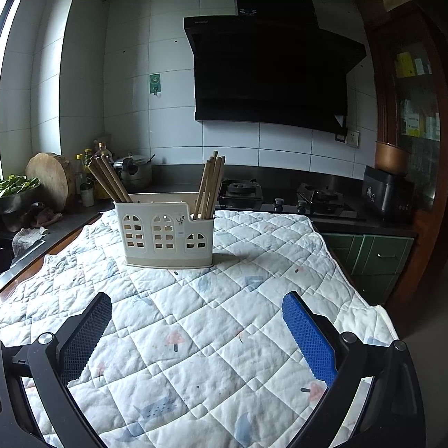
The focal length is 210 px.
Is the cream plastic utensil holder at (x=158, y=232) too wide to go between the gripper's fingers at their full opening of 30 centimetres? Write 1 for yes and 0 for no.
0
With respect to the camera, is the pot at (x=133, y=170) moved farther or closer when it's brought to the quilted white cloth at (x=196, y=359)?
closer
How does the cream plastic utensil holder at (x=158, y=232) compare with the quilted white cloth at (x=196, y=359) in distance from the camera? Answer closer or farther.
farther
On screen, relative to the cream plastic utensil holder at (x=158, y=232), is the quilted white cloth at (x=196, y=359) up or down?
down
